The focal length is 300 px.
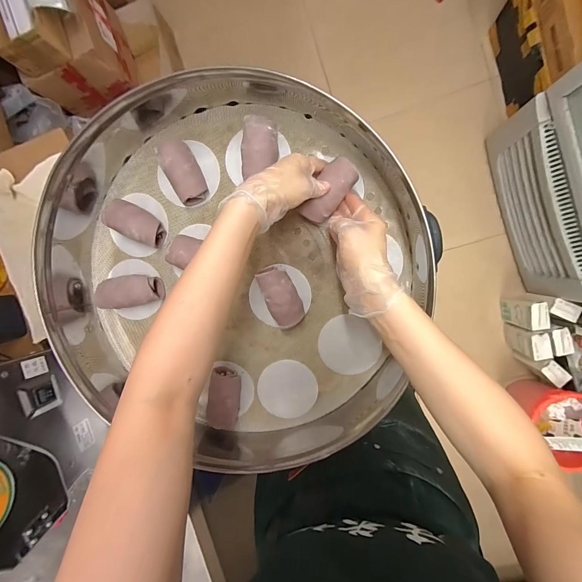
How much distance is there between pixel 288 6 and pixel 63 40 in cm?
85.7

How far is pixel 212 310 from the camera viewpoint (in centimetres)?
29.9

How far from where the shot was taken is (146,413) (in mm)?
256

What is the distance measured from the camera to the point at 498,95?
1142mm

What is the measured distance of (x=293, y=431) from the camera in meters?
0.49

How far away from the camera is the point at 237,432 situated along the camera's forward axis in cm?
50.9

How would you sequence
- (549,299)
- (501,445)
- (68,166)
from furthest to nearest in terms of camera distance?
(549,299) > (68,166) > (501,445)

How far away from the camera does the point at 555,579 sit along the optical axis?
0.19 meters

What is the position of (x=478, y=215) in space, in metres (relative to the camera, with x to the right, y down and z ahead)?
(0.778, -0.310, 1.252)

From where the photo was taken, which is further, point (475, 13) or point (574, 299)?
point (475, 13)

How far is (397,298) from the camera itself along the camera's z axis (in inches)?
12.07

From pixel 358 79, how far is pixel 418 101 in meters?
0.26

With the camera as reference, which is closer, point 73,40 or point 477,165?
point 73,40

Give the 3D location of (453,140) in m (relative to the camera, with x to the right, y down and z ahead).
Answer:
(0.666, -0.616, 1.243)

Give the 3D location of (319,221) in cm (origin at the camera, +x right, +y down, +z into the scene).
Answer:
(3.9, -9.6, 42.2)

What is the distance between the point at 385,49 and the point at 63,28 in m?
1.11

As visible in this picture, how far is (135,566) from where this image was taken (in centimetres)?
18.5

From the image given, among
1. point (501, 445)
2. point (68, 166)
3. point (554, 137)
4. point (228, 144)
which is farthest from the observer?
point (554, 137)

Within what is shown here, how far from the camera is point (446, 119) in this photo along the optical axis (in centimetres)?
123.3

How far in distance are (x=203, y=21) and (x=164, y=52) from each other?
31.0 cm

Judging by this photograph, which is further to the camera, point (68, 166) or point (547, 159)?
point (547, 159)

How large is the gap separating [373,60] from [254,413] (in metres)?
1.42

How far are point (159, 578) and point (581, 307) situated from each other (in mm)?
1369
